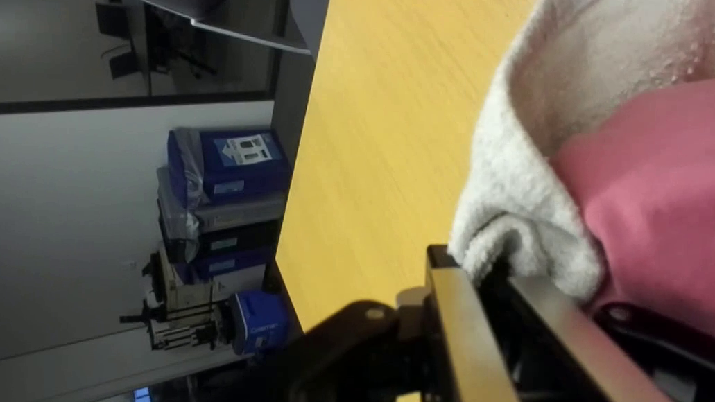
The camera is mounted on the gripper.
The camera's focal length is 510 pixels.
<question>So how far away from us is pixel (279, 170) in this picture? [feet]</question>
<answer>8.2</answer>
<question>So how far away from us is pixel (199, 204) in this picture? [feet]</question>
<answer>7.9</answer>
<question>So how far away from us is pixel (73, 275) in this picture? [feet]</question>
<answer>9.5</answer>
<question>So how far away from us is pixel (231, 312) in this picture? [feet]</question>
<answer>10.4</answer>
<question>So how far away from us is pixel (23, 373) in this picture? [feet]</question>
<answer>10.7</answer>
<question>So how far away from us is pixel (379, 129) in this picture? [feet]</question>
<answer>1.4</answer>
